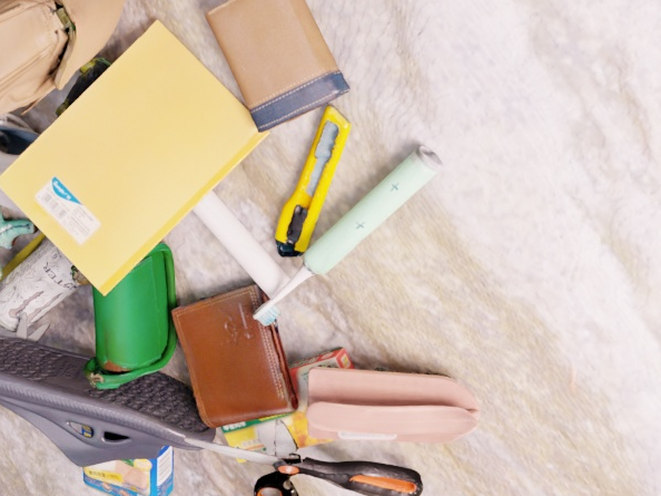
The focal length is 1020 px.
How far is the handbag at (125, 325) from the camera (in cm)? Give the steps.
Edge pixels: (157, 244), (157, 371)
Physical size across the line of sight: about 12.0 cm
Size in the image = 371 - 244 = 127 px
Distance from the camera = focal length * physical size / size in the image = 1020 * 12.0 / 127 = 96.4 cm
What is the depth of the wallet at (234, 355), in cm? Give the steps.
Edge pixels: (217, 294), (253, 419)
Physical size across the line of sight: about 12.2 cm
Size in the image = sqrt((253 - 217)^2 + (419 - 294)^2) = 130 px
Distance from the camera = focal length * physical size / size in the image = 1020 * 12.2 / 130 = 95.7 cm
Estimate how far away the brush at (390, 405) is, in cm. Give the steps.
Edge pixels: (302, 403), (478, 408)
Physical size across the line of sight: about 15.0 cm
Size in the image = sqrt((478 - 302)^2 + (408 - 403)^2) = 176 px
Distance from the camera = focal length * physical size / size in the image = 1020 * 15.0 / 176 = 86.9 cm
